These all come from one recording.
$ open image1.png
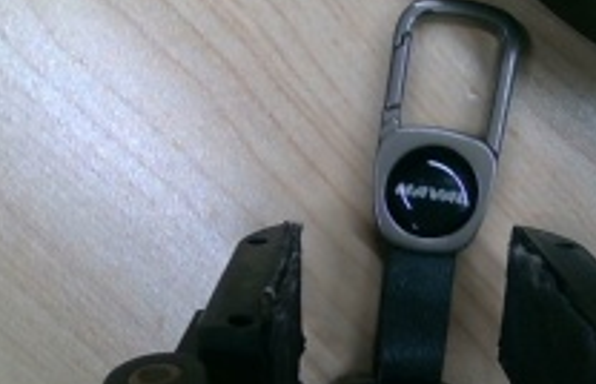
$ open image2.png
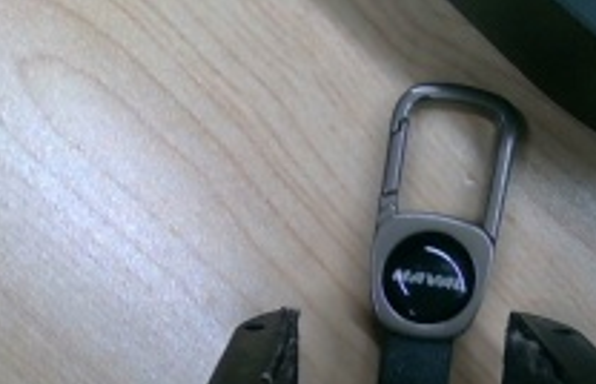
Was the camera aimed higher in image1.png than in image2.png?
no

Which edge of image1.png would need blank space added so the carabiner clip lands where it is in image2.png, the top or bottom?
top

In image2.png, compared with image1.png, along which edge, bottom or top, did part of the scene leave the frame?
bottom

